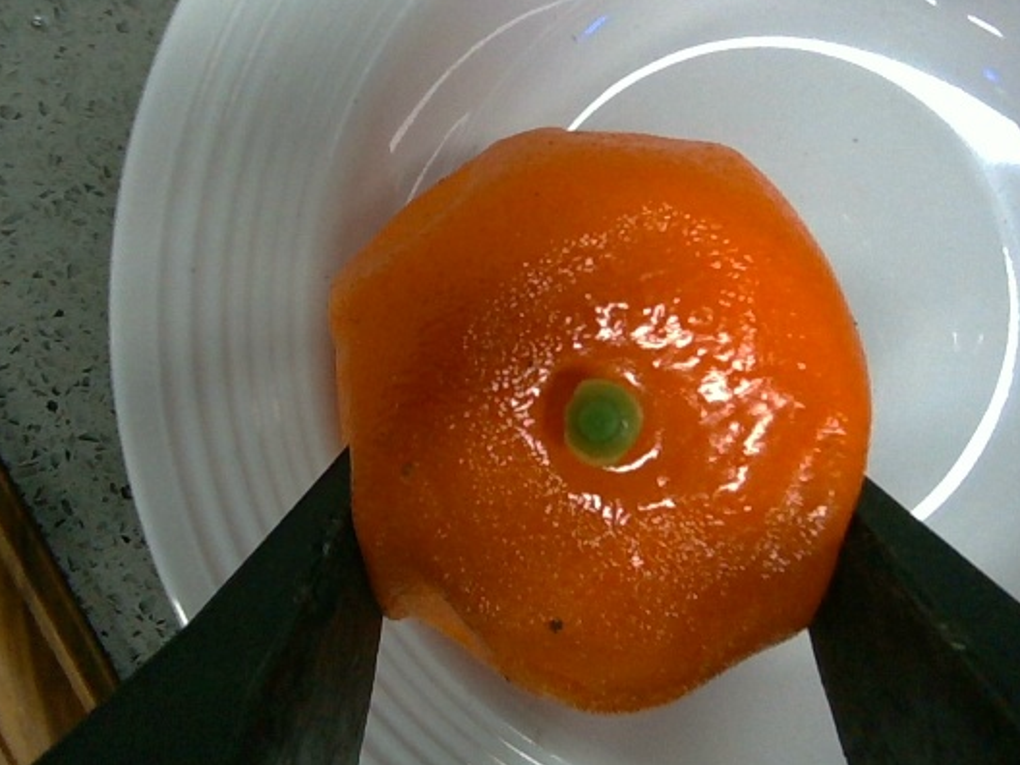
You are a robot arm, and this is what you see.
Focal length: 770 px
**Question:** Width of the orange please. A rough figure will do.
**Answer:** Around 55 mm

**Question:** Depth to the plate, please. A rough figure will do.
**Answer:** Around 137 mm

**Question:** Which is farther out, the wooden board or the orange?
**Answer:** The wooden board

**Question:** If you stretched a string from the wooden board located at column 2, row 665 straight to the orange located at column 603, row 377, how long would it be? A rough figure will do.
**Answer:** Around 126 mm

